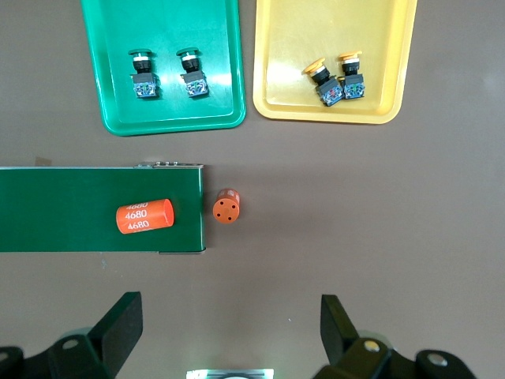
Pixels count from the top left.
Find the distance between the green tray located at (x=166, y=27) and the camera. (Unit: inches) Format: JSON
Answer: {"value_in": 20.6}
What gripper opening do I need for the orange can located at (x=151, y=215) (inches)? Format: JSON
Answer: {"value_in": 1.8}
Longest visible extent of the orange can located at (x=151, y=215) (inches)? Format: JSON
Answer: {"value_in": 3.7}
